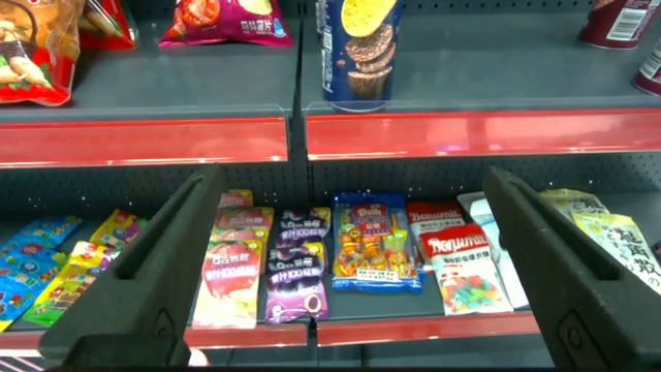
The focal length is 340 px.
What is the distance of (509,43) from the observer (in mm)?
437

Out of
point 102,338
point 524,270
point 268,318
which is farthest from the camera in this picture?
point 268,318

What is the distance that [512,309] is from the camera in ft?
1.984

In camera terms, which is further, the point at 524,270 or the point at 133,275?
the point at 524,270

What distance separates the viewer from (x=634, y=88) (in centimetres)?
33.4

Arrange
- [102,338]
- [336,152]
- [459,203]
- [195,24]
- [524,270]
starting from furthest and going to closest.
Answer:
1. [459,203]
2. [195,24]
3. [336,152]
4. [524,270]
5. [102,338]

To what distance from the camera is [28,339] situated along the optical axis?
0.651m

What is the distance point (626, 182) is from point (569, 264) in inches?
38.63

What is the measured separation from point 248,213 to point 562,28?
63.1 centimetres

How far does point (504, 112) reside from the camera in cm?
30.1

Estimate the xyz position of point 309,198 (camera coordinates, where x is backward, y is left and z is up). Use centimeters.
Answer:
(-78.4, 4.7, -2.0)

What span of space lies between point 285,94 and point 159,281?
10.61 inches

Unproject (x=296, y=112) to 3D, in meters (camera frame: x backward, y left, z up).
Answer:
(-0.317, 0.031, 0.073)

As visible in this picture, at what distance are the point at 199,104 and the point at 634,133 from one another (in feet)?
1.325

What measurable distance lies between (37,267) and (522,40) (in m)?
1.004

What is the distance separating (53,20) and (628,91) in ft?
1.895

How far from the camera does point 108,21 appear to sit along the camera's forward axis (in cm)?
42.3

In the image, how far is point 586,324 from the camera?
0.079 meters

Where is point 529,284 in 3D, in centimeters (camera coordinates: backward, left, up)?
(-10.3, -6.1, -2.9)

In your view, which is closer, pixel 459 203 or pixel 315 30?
pixel 315 30

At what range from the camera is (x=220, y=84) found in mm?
348

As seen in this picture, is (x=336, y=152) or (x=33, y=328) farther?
(x=33, y=328)

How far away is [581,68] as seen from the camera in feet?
1.226
